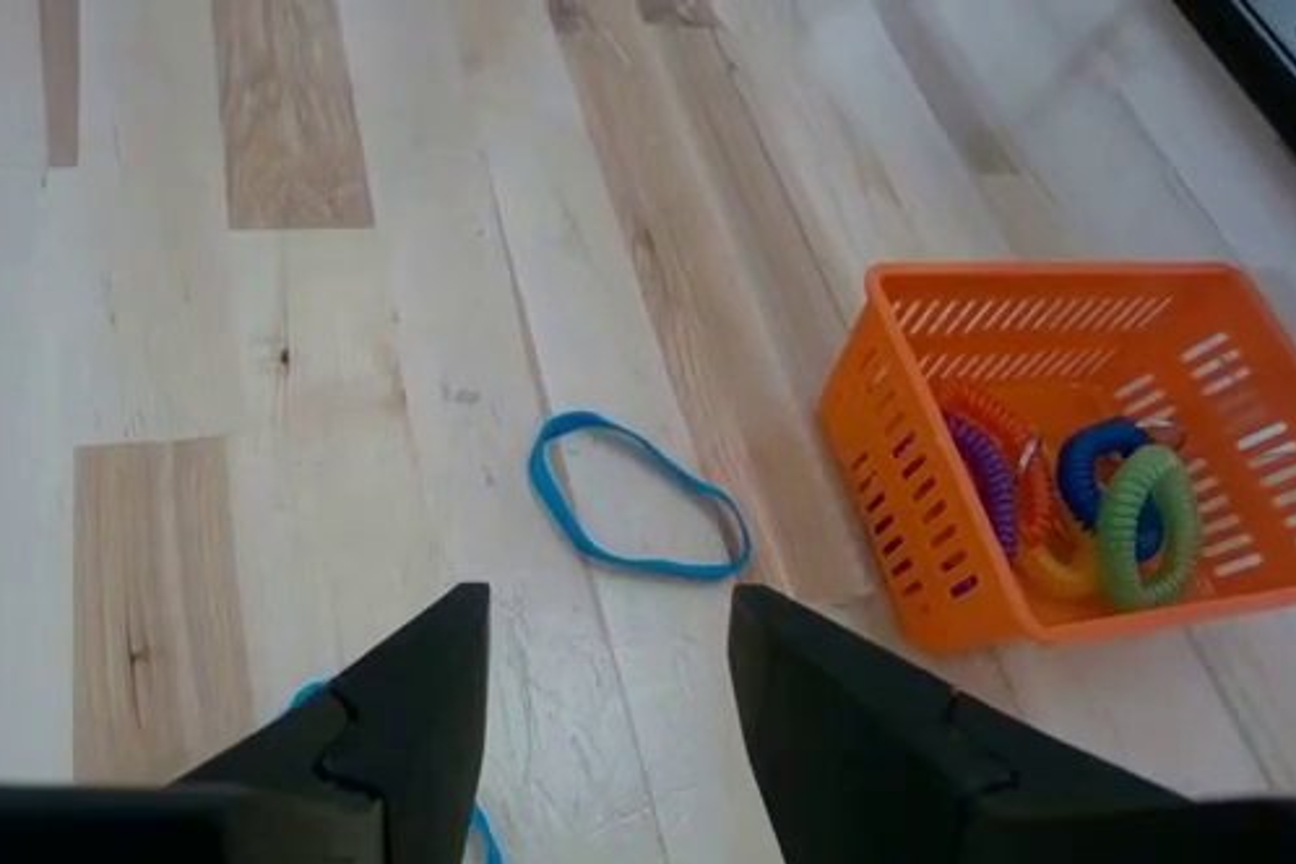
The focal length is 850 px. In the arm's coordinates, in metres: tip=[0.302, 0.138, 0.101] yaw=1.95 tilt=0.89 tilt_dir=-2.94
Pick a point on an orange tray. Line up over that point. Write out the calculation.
Orange tray: at (1094, 342)
Where the gripper would land: (477, 776)
Offset right in the image ≈ 0.208 m
Offset up in the image ≈ 0.146 m
Image right, in the arm's axes = (cos(yaw), sin(yaw)) = (cos(1.95), sin(1.95)) = (-0.370, 0.929)
Image up, in the arm's axes = (-sin(yaw), cos(yaw)) = (-0.929, -0.370)
Move = offset right × image right + offset up × image up = 0.208 × (-0.370, 0.929) + 0.146 × (-0.929, -0.370) = (-0.213, 0.139) m
New position = tip + move = (0.302, 0.138) + (-0.213, 0.139) = (0.089, 0.277) m
Distance to move = √((-0.213)² + 0.139²) = 0.254 m
Already lined up (within 0.02 m)? 0.254 ≥ 0.02, so no
